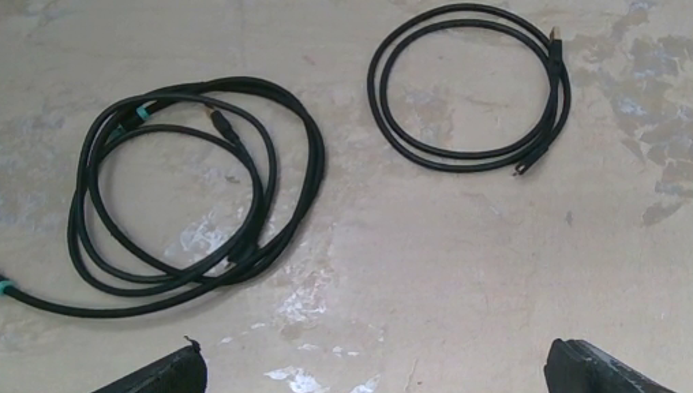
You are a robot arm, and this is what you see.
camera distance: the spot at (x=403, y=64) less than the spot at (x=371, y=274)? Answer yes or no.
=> No.
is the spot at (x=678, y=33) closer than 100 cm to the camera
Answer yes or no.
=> Yes.
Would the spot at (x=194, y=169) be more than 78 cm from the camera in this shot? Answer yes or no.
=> No.
